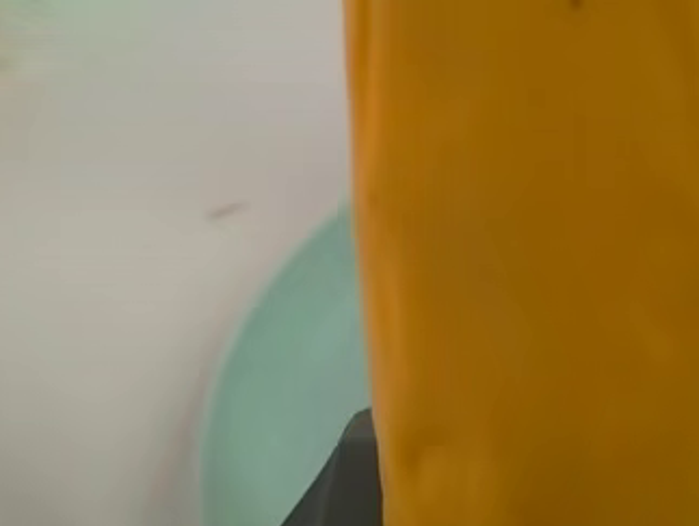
Find the difference in distance from the camera, the spot at pixel [154, 451] versus the spot at pixel [475, 516]. (in inches) Just the number.
6.1
For my depth test, please say which of the spot at pixel [436, 485] and the spot at pixel [247, 405] is the farther object.
spot at pixel [247, 405]
quick q: the spot at pixel [343, 462] under 1 inch from the cam?
nope
